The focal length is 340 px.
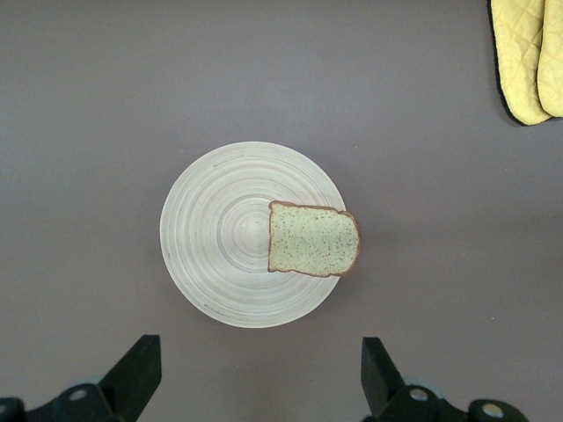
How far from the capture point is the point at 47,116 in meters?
0.54

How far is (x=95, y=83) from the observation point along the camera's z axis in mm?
532

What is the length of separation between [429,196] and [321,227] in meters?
0.19

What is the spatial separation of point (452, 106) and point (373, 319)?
37.5cm

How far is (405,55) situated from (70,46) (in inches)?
20.43

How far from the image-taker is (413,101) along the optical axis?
0.54 m

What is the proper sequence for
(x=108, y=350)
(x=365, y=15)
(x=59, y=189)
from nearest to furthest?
(x=365, y=15)
(x=59, y=189)
(x=108, y=350)

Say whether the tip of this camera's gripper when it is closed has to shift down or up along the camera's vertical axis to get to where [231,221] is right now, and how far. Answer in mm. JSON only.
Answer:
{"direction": "up", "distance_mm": 52}

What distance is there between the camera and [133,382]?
0.12 m

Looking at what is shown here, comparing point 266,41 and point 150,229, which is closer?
point 266,41

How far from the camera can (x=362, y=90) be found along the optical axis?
53.4cm

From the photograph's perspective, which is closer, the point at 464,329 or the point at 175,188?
the point at 175,188

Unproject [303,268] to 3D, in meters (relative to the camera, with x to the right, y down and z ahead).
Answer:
(0.030, 0.085, 0.539)

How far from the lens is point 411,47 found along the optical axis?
1.719ft

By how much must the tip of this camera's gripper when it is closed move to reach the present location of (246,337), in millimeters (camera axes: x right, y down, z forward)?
(-56, 153, 434)

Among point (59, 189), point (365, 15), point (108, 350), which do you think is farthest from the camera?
point (108, 350)

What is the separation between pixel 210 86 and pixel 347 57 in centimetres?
21.9

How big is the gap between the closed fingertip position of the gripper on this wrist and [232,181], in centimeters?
40.2

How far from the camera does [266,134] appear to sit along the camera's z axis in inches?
21.58

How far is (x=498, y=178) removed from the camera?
550 millimetres

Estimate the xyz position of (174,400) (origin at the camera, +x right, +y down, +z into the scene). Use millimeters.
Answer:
(-198, 336, 612)

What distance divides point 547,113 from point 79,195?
76.0 centimetres

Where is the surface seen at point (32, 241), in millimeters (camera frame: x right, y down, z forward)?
(-425, 45, 569)

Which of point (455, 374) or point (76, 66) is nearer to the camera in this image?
point (76, 66)

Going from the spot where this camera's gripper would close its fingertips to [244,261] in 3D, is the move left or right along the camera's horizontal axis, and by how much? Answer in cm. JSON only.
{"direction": "left", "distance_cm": 5.5}

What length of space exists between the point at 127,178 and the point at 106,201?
0.178 ft

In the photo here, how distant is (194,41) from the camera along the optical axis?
0.52m
